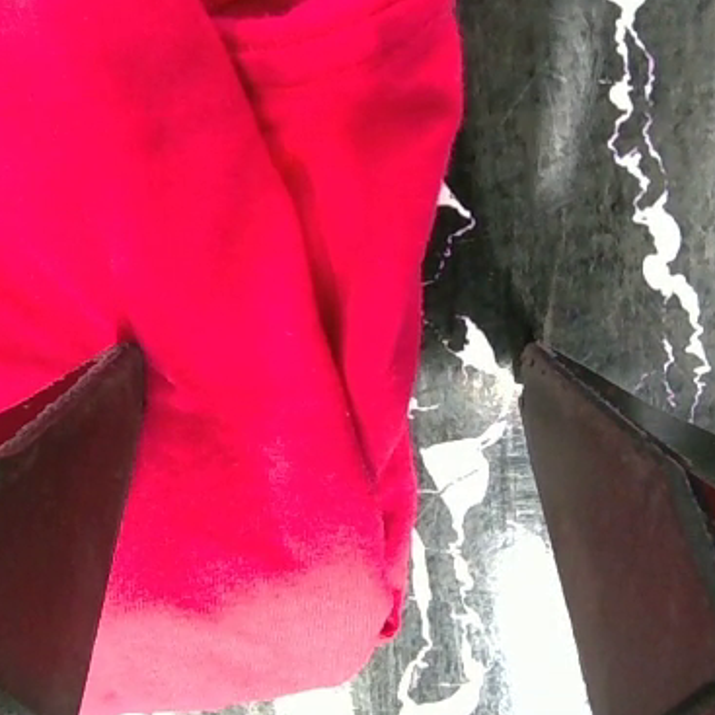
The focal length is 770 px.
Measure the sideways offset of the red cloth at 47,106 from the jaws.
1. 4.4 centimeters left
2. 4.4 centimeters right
1
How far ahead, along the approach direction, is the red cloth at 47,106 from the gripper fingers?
1.4 centimeters
